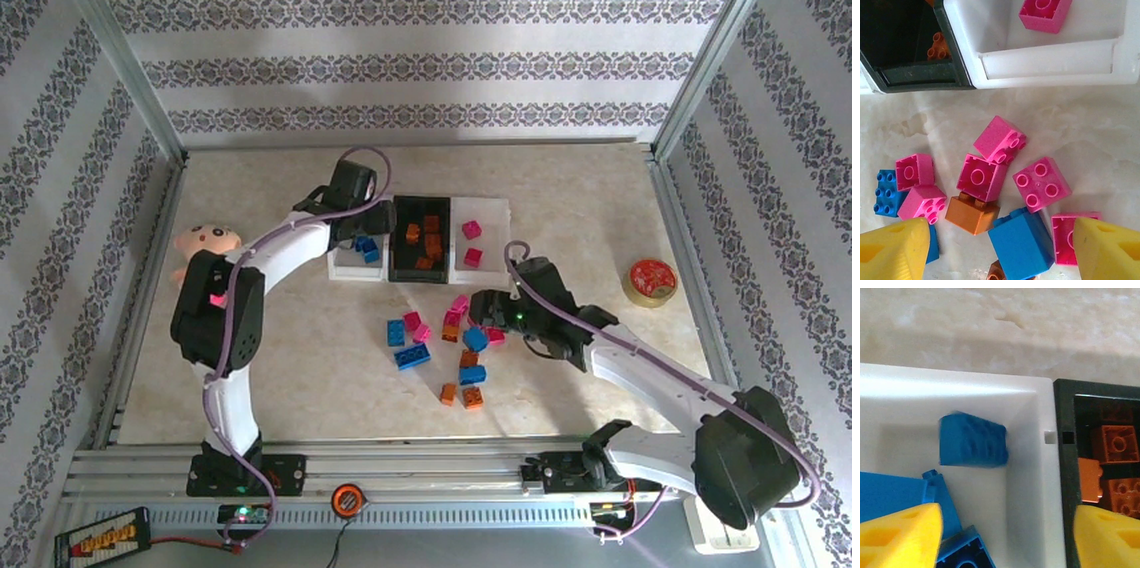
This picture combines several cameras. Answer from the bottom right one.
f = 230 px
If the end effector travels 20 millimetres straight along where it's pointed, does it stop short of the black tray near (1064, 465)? yes
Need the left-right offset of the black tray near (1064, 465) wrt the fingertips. right 29 millimetres
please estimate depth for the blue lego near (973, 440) about 150 millimetres
